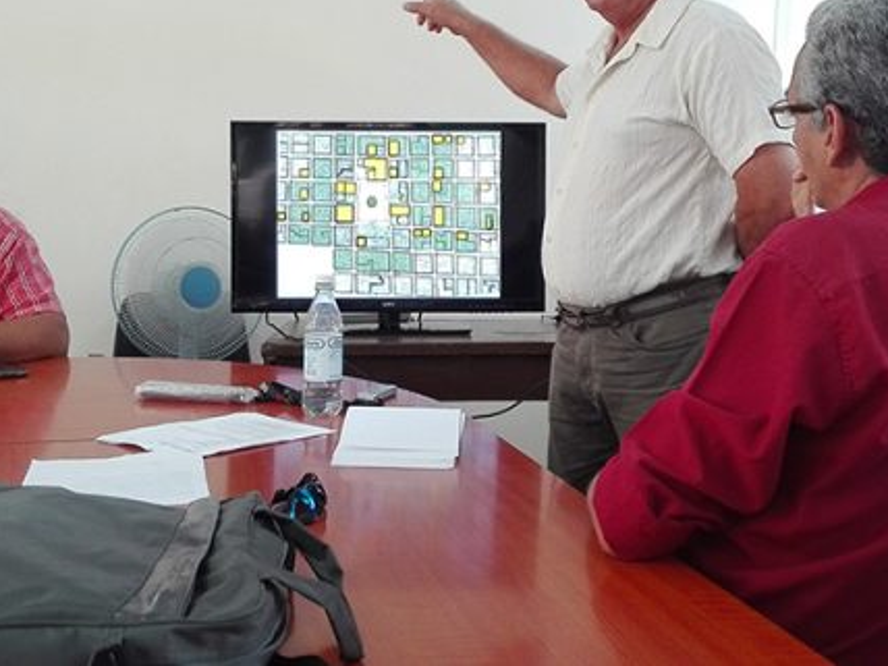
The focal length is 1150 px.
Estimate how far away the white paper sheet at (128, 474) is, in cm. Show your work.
Opposite edges: (22, 479), (207, 479)
True size ≈ 24.8 cm
Size in the image = 207 − 22 = 185 px
Distance = focal length × true size ÷ size in the image = 1150 × 24.8 ÷ 185 = 154.2 cm
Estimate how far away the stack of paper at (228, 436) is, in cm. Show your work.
Opposite edges: (97, 441), (330, 430)
True size ≈ 37.1 cm
Size in the image = √((330 − 97)² + (441 − 430)²) = 233 px
Distance = focal length × true size ÷ size in the image = 1150 × 37.1 ÷ 233 = 183.1 cm
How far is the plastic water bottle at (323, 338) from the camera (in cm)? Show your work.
Opposite edges: (323, 276), (322, 418)
True size ≈ 26.1 cm
Size in the image = √((323 − 322)² + (418 − 276)²) = 142 px
Distance = focal length × true size ÷ size in the image = 1150 × 26.1 ÷ 142 = 211.4 cm
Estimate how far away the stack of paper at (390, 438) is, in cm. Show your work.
Opposite edges: (338, 435), (462, 439)
True size ≈ 19.5 cm
Size in the image = √((462 − 338)² + (439 − 435)²) = 124 px
Distance = focal length × true size ÷ size in the image = 1150 × 19.5 ÷ 124 = 180.8 cm
